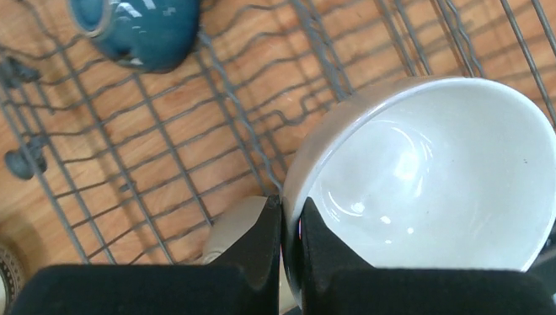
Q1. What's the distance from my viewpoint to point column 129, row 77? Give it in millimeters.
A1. 390 mm

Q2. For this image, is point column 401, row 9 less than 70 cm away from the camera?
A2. Yep

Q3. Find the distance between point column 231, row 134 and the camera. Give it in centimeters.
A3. 39.6 cm

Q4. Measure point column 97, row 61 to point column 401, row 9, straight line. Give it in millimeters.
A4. 325 mm

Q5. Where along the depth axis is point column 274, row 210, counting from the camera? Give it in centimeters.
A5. 12.2 cm

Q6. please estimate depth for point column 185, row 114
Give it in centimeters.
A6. 39.3 cm

